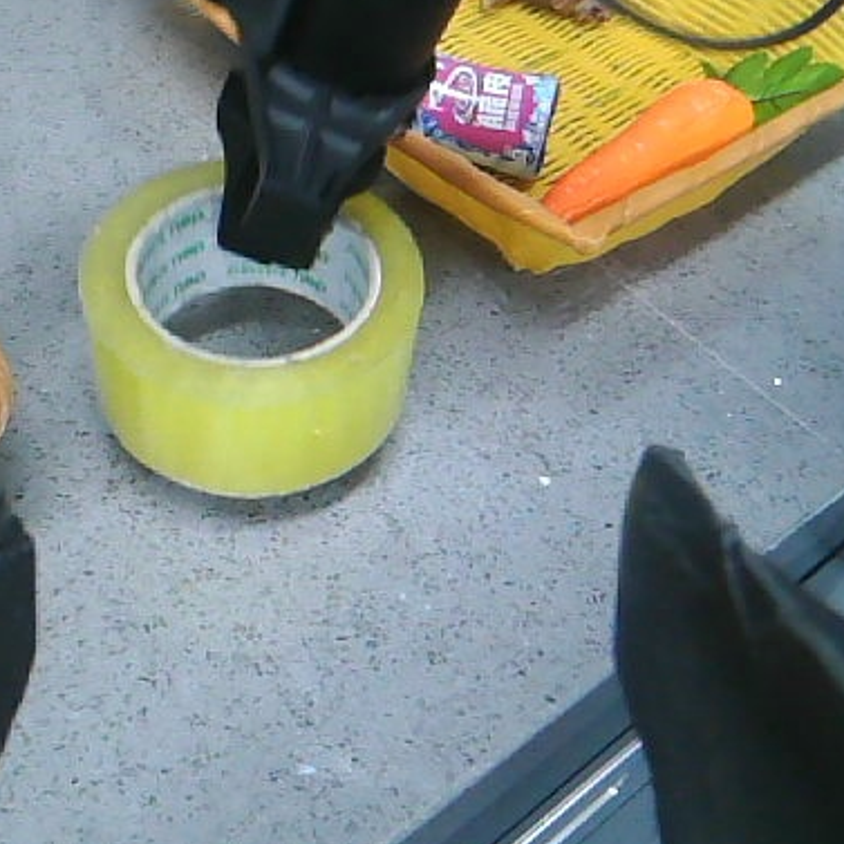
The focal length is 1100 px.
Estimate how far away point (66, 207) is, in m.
0.487
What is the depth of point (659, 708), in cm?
10.4
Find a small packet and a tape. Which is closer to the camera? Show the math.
Small packet: pixel (486, 108), depth ≈ 48.7 cm
Tape: pixel (251, 366), depth ≈ 34.5 cm
Comparison: 34.5 < 48.7
Answer: tape
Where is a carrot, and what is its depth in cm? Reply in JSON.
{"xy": [654, 148], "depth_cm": 49.2}
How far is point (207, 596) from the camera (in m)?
0.354
